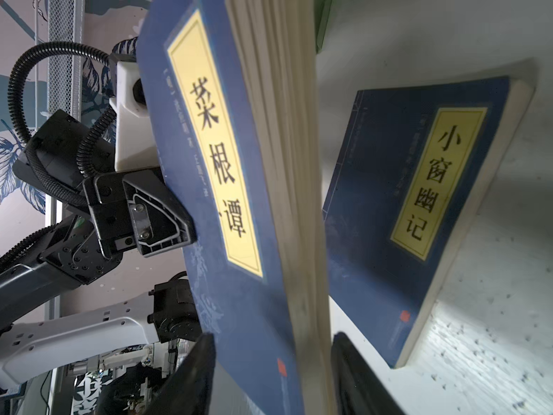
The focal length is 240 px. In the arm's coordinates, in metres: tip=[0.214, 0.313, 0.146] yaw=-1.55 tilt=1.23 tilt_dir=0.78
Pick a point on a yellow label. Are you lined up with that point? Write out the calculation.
Yellow label: pixel (190, 55)
Spot straight below the gripper: (450, 319)
Error right in the image ≈ 0.014 m, ignoring height (the point only appears left of the landing spot because of the viewpoint)
Error up in the image ≈ 0.102 m
Image right, in the arm's axes = (cos(yaw), sin(yaw)) = (cos(-1.55), sin(-1.55)) = (0.021, -1.000)
Image up, in the arm's axes = (-sin(yaw), cos(yaw)) = (1.000, 0.021)
Move = error right * image right + error up * image up = 0.014 * (0.021, -1.000) + 0.102 * (1.000, 0.021) = (0.102, -0.012) m
Target = tip + move = (0.214, 0.313) + (0.102, -0.012) = (0.316, 0.301) m
Distance to move = sqrt(0.102^2 + (-0.012)^2) = 0.103 m
Lined up (within 0.02 m)? 0.103 >= 0.02, so no
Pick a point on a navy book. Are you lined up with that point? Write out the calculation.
Navy book: pixel (428, 138)
Spot straight below the gripper: (450, 319)
Error right in the image ≈ 0.016 m, ignoring height (the point only appears left of the landing spot because of the viewpoint)
Error up in the image ≈ 0.110 m
Image right, in the arm's axes = (cos(yaw), sin(yaw)) = (cos(-1.55), sin(-1.55)) = (0.021, -1.000)
Image up, in the arm's axes = (-sin(yaw), cos(yaw)) = (1.000, 0.021)
Move = error right * image right + error up * image up = 0.016 * (0.021, -1.000) + 0.110 * (1.000, 0.021) = (0.110, -0.014) m
Target = tip + move = (0.214, 0.313) + (0.110, -0.014) = (0.324, 0.299) m
Distance to move = sqrt(0.110^2 + (-0.014)^2) = 0.111 m
Lined up (within 0.02 m)? 0.111 >= 0.02, so no
